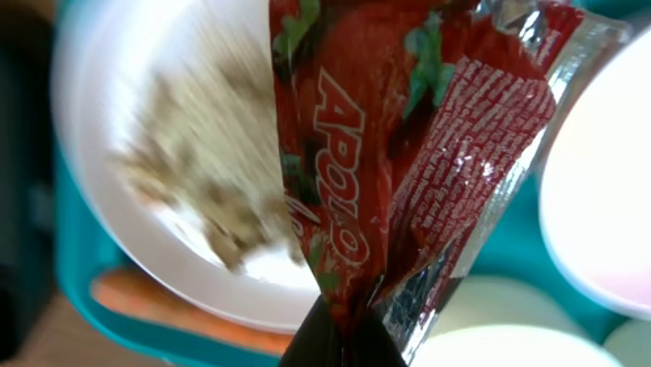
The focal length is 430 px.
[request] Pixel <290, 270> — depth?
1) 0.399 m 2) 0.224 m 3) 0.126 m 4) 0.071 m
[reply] 2
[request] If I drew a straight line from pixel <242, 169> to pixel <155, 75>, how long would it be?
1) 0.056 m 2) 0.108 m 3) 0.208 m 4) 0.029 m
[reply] 1
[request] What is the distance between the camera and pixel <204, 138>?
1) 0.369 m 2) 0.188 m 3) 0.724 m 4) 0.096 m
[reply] 2
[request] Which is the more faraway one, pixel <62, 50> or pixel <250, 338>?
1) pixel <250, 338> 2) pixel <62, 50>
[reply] 1
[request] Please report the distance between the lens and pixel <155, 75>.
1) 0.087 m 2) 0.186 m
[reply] 2
